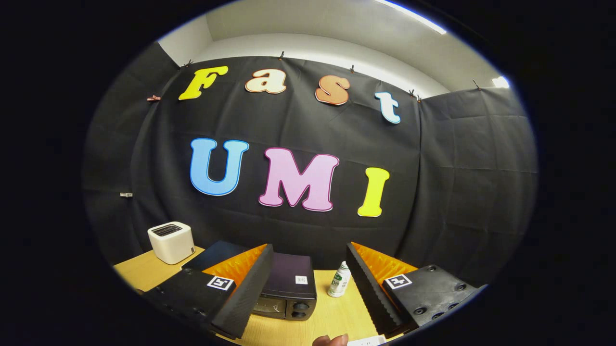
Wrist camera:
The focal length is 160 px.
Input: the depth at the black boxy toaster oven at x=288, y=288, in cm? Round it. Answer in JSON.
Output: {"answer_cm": 28}
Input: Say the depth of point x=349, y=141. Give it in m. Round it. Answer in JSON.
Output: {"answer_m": 0.84}
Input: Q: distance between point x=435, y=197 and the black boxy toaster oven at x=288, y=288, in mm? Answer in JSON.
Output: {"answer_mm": 1066}
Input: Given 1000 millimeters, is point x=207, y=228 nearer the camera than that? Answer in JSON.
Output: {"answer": true}
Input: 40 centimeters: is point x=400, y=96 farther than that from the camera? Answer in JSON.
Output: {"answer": true}
